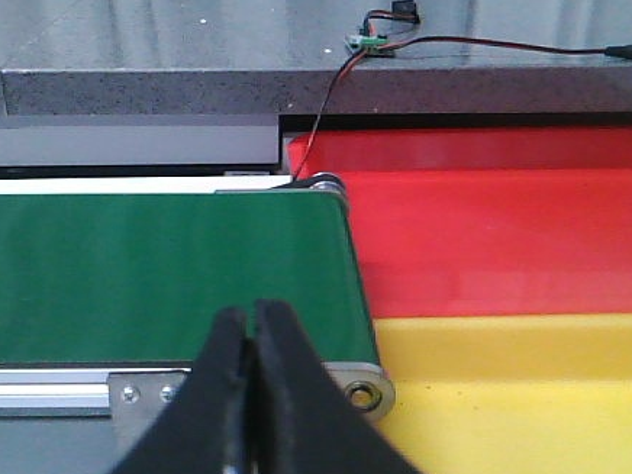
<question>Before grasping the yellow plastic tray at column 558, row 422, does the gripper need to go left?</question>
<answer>nope</answer>
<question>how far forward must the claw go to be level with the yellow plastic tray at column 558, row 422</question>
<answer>18.3 cm or so.</answer>
